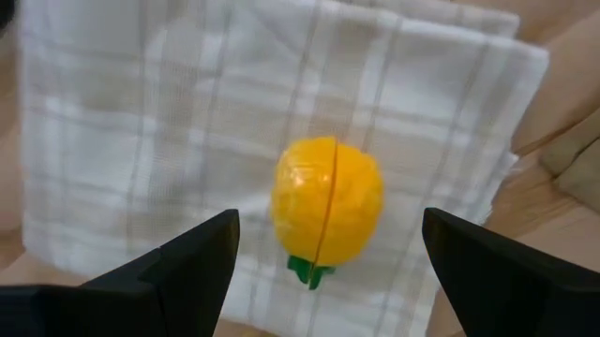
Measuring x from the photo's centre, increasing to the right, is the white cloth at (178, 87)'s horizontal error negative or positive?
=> Negative.
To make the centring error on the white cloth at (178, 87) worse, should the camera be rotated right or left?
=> Right.
